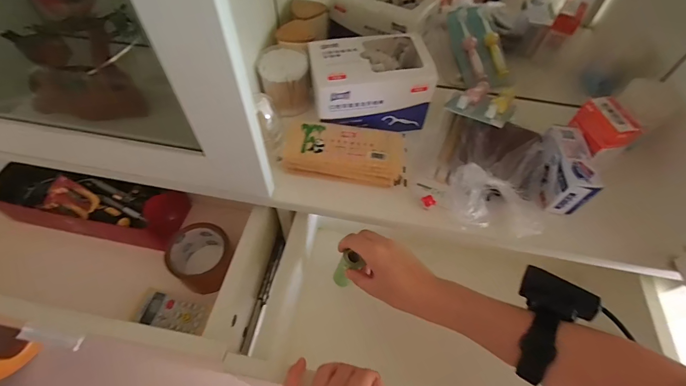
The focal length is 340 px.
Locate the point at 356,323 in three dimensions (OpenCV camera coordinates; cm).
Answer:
(2.0, 20.3, 52.6)

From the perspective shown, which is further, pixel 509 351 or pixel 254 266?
pixel 254 266

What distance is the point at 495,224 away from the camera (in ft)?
1.387

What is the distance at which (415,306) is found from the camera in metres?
0.366

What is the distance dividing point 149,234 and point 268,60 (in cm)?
32.0

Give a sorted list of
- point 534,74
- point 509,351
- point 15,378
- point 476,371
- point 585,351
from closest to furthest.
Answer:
1. point 585,351
2. point 509,351
3. point 476,371
4. point 534,74
5. point 15,378

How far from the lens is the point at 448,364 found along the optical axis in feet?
1.533

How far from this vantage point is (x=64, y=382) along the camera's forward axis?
113.3cm

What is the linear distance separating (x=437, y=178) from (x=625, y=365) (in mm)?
264

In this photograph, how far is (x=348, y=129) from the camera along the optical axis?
1.486 feet

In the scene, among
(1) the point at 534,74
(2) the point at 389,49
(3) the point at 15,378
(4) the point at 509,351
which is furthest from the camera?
(3) the point at 15,378

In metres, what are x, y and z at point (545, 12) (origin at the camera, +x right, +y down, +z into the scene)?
(0.373, -0.334, 0.627)

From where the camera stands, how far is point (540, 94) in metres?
0.656

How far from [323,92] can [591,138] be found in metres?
0.351

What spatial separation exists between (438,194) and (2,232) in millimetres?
669

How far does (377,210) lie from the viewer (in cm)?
45.5

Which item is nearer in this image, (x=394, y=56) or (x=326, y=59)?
(x=326, y=59)

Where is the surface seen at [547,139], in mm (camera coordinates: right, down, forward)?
(277, -73, 460)

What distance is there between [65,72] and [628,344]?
73.2 centimetres

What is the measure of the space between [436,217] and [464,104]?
0.530 ft

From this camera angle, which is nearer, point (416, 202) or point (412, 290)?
point (412, 290)

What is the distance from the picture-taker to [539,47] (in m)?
0.617

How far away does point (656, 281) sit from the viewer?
1.455 ft
